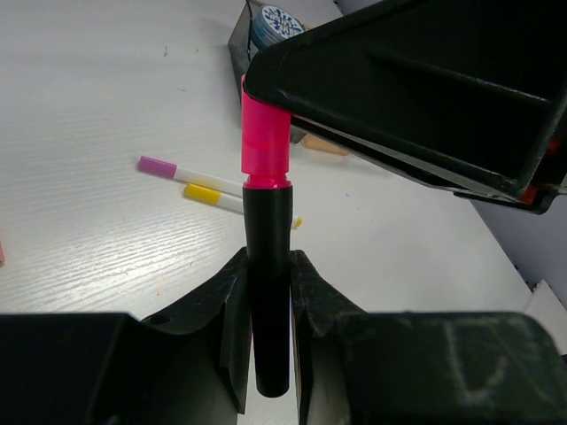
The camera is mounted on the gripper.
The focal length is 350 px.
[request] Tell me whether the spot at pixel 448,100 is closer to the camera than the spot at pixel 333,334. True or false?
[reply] False.
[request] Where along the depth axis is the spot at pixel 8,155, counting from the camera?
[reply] Its depth is about 24.7 cm.
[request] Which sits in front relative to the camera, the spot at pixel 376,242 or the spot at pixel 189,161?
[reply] That would be the spot at pixel 189,161.
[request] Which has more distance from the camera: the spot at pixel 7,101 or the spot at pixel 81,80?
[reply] The spot at pixel 81,80 is further away.
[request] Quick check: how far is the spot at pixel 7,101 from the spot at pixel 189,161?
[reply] Roughly 14.4 cm.
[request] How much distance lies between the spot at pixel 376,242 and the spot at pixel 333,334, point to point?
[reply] I get 41.2 cm.
